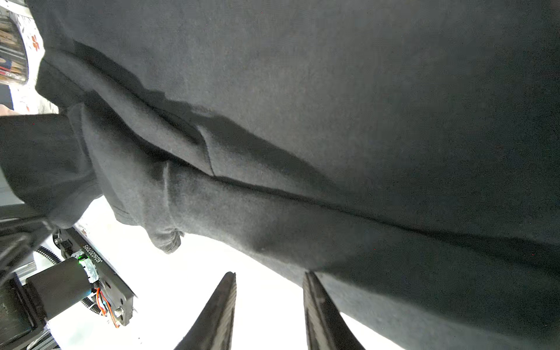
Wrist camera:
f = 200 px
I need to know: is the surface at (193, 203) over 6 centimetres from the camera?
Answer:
Yes
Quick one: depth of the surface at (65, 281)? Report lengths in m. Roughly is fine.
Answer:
0.28 metres
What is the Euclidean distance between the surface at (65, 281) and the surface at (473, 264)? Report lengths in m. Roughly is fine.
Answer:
0.43 metres
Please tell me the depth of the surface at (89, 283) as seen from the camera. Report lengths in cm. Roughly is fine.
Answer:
29 centimetres
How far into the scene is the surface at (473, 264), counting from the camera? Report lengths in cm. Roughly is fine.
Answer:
8 centimetres
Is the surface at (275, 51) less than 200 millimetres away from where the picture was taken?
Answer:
Yes
